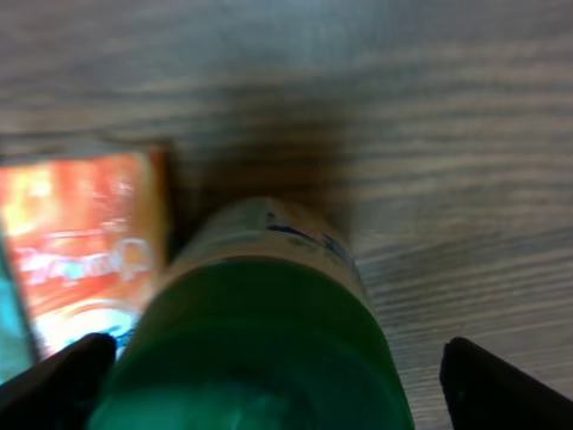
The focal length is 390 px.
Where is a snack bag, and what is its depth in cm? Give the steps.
Location: (81, 210)
Opposite edges: (9, 262), (166, 247)
Apparent size = √((166 - 9)² + (262 - 247)²) = 158 px
True size ≈ 5.2 cm
Distance = focal length × true size / apparent size = 390 × 5.2 / 158 = 12.8 cm
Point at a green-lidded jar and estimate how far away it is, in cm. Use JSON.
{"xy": [256, 354], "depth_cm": 6.4}
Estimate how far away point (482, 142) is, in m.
0.141
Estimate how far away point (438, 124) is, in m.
0.139
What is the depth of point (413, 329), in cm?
16.4
